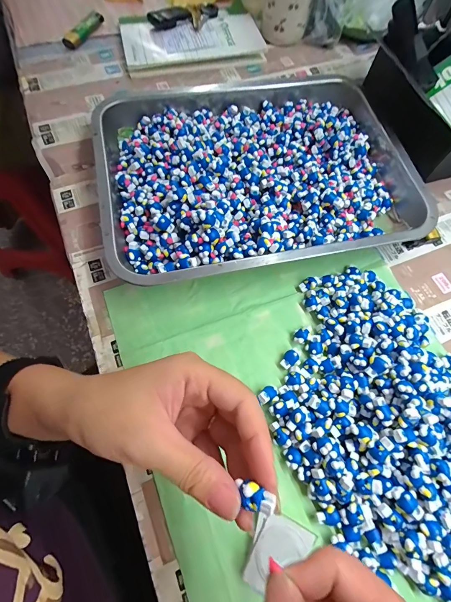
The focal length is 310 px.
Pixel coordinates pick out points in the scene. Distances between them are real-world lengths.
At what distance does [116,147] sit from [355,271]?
322 mm

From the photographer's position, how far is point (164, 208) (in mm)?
314

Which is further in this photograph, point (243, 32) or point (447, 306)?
point (243, 32)

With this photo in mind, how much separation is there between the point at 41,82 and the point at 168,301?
36.5 cm

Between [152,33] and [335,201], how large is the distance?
1.155 ft

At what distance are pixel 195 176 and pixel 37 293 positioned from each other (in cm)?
111.5

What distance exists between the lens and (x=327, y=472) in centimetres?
24.3

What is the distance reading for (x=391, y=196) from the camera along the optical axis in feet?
1.210

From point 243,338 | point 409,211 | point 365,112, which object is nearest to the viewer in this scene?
point 243,338

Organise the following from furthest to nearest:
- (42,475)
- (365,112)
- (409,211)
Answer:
1. (365,112)
2. (409,211)
3. (42,475)

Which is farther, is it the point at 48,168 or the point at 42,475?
the point at 48,168

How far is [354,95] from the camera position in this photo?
399 millimetres

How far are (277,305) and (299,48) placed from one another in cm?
42.3

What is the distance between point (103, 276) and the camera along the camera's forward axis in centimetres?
32.6

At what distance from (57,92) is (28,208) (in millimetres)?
579

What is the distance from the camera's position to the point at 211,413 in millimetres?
192

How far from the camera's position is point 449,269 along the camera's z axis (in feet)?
1.150

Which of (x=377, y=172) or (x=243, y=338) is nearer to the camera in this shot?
(x=243, y=338)

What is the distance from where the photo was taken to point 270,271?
33.0 cm

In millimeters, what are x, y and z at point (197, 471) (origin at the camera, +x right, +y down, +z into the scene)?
(-14, 86, 154)

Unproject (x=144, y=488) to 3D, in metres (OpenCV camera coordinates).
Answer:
(-0.065, 0.152, 0.247)

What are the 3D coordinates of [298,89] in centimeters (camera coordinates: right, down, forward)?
(9.9, -28.9, 41.8)

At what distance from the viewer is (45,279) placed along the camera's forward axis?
1.158 metres
